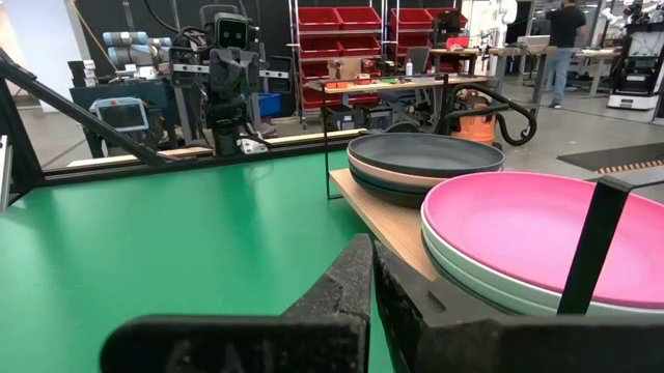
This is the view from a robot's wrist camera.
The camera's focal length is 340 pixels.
**Question:** Kindly provide the distance between the spot at 400,354 and the spot at 364,54. Report lengths in centimeters.
**Answer:** 464

**Question:** distance from camera to the spot at 463,255? Report lengths in centimeters.
**Answer:** 23

**Question:** What distance is the spot at 183,262 from the camera at? Report lengths in centimeters.
**Answer:** 38

**Question:** Which is at less depth: the spot at 61,328 or the spot at 364,54?
**Answer:** spot at 61,328

**Question:** Which one is farther, camera-wise: the spot at 400,354 or the spot at 153,61?
**Answer:** spot at 153,61

